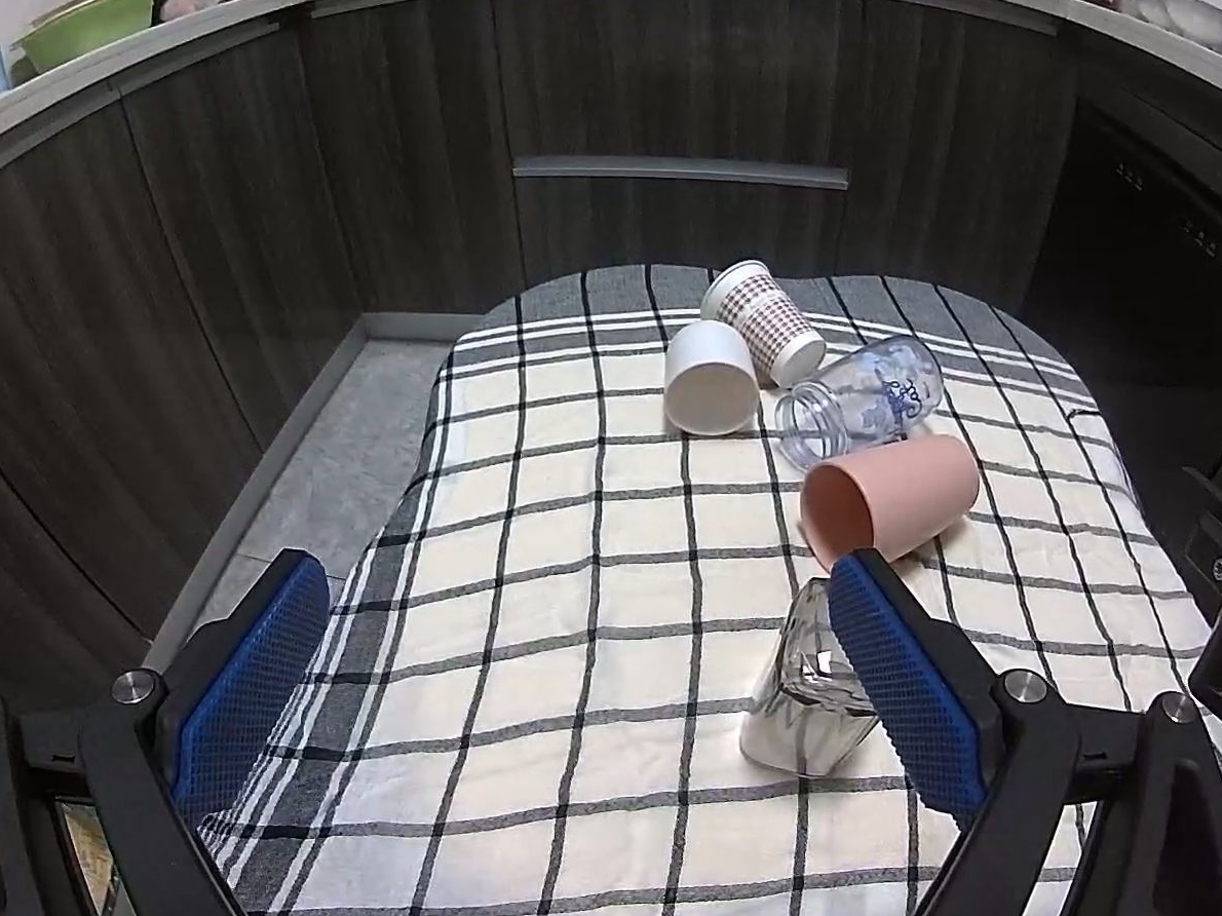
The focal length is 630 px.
### Which direction of camera yaw, right or left, would bring the pink cup located at <887, 498> closer to the middle of the image?
right

### With the gripper at the image centre, which of its sides is less likely to bump the pink cup located at <887, 498>, right or left?
left

